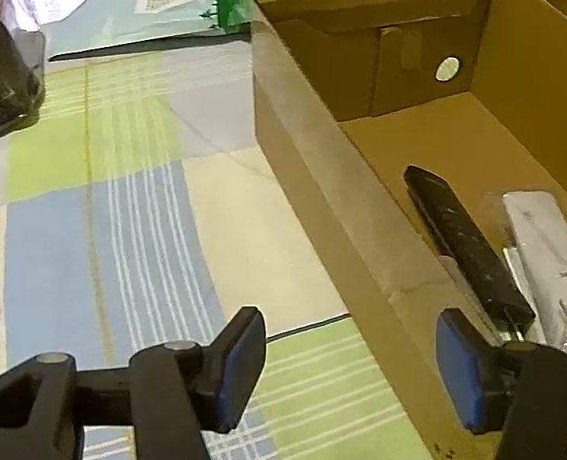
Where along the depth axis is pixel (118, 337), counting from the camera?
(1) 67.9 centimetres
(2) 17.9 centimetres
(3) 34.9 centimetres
3
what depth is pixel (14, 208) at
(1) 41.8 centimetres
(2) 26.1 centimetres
1
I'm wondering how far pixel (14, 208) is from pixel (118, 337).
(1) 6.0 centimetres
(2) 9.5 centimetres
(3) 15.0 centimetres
3
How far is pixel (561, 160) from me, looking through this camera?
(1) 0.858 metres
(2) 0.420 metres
2
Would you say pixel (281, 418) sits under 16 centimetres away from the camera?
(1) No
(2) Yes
1
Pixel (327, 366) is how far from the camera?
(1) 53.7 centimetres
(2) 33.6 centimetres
2
